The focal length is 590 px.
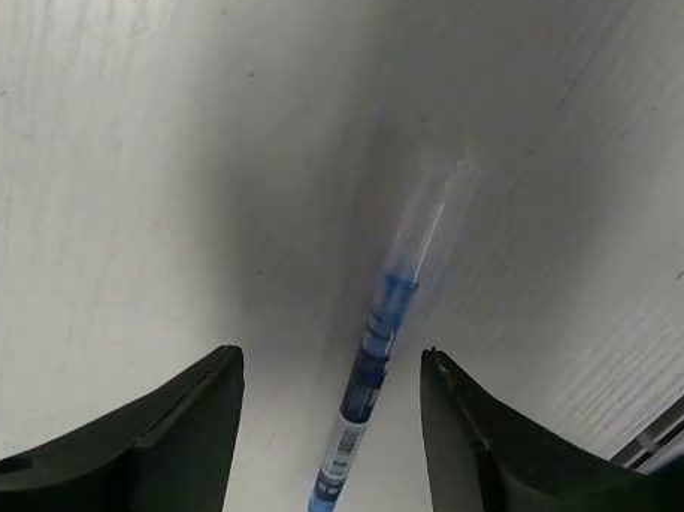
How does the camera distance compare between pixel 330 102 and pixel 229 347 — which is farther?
pixel 229 347

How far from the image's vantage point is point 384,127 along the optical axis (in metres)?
0.13

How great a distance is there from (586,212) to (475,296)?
0.03 meters

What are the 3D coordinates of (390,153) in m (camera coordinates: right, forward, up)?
(0.011, 0.129, 0.022)

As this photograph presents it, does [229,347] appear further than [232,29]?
Yes

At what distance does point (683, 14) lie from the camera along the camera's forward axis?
0.373 ft

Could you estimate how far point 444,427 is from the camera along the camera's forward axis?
103 mm

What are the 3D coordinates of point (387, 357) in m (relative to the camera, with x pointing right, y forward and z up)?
(0.013, 0.160, -0.028)

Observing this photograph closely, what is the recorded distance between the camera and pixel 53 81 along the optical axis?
0.12 metres

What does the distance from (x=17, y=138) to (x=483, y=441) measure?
11.1 cm

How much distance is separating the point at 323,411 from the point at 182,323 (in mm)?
53

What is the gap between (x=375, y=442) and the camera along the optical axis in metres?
0.19

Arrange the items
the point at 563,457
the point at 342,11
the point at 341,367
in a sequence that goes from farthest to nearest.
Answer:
the point at 341,367 > the point at 342,11 > the point at 563,457

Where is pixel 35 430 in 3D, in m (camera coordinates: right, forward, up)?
(-0.097, 0.182, -0.055)

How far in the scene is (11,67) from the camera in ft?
0.38

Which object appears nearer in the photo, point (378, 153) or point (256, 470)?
point (378, 153)

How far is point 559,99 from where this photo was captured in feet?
0.40

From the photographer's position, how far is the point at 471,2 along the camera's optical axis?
0.11m

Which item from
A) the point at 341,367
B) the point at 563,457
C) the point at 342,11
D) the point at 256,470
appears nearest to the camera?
the point at 563,457

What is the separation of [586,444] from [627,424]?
0.01 metres

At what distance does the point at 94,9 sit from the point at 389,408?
0.13 meters

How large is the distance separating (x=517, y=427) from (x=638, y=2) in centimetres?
8.3

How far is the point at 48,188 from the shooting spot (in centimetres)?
13.3
